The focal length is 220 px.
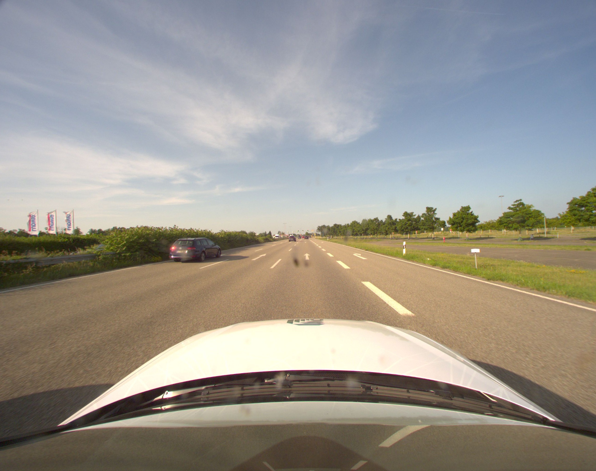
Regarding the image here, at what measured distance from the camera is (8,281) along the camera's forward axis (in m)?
7.33

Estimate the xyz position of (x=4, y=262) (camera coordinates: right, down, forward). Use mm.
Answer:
(-10199, 940, 7636)

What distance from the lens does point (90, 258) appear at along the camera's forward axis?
10755 mm

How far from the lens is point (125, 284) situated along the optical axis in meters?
7.34

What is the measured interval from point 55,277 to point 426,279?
13.5 metres

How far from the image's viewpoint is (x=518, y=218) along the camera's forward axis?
116ft

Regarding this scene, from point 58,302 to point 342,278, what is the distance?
301 inches

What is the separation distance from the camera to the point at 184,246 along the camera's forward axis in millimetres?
12048

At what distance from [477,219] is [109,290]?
56520 millimetres

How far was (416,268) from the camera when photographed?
10052 mm

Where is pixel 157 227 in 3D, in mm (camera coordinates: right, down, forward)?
(-10395, -478, 16062)

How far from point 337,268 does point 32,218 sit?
5176cm

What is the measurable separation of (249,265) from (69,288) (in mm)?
6590

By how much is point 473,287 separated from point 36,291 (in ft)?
41.7

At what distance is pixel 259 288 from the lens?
6.57 metres

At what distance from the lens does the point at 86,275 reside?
366 inches

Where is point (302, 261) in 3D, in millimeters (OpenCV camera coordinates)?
(20, 1596, 13161)

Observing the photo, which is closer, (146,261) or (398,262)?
(398,262)

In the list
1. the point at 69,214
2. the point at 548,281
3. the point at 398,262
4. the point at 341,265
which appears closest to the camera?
the point at 548,281

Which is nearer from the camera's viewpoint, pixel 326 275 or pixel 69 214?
pixel 326 275

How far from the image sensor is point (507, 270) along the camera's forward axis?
8872 mm

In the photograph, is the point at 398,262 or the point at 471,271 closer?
the point at 471,271

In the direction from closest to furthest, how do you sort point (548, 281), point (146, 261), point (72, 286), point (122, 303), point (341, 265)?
point (122, 303), point (548, 281), point (72, 286), point (341, 265), point (146, 261)
